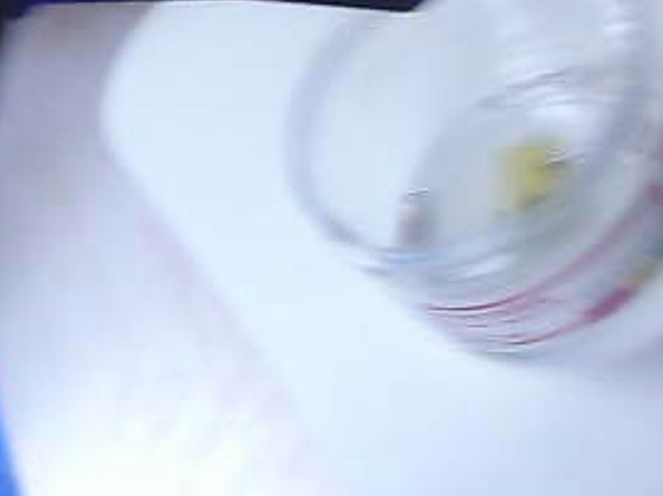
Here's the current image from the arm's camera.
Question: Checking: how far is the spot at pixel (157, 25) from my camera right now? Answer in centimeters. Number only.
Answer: 47.7

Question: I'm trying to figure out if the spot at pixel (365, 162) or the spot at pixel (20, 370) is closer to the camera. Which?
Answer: spot at pixel (365, 162)

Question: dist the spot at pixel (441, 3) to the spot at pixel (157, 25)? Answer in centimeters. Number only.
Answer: 18.5

